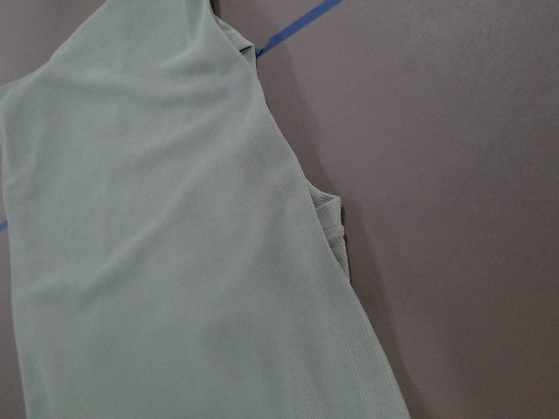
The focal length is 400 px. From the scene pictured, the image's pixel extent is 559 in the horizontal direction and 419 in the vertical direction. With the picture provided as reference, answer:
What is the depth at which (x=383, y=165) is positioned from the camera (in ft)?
0.877

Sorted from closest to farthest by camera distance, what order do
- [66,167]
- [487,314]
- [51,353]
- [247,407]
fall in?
[487,314]
[247,407]
[51,353]
[66,167]

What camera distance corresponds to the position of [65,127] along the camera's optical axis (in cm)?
44.4

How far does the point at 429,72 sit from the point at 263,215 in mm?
149

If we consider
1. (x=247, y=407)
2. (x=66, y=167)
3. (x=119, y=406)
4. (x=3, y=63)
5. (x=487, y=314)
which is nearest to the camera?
(x=487, y=314)

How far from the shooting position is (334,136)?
0.946 ft

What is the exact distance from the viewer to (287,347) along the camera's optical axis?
26.6 cm

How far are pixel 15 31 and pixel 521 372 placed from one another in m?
0.681

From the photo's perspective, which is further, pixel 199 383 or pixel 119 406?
pixel 119 406

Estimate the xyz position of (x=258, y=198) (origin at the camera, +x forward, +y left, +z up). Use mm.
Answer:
(302, 16, 7)

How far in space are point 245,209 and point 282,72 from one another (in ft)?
0.373

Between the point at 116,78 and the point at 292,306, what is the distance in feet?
1.013

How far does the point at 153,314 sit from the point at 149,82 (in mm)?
223

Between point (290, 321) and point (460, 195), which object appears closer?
point (460, 195)

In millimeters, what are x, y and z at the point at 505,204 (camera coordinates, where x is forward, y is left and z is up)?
(228, -127, 2)

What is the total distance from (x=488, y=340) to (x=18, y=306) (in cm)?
41.6

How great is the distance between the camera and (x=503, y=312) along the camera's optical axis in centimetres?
21.7

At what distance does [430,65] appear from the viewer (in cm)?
26.7

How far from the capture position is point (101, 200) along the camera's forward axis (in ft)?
1.264

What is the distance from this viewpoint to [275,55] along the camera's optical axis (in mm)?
330

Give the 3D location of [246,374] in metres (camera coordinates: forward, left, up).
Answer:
(0.275, 0.023, -0.114)

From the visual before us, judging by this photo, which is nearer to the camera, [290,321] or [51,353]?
[290,321]

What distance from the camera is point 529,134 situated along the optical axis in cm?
23.0
